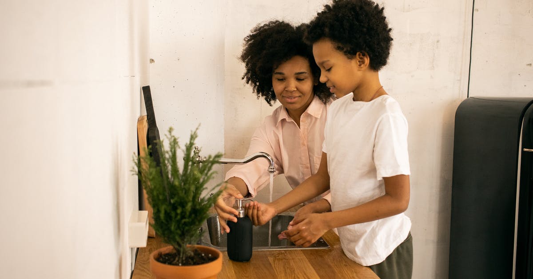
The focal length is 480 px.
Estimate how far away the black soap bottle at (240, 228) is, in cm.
127.3
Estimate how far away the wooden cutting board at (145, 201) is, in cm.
127.5
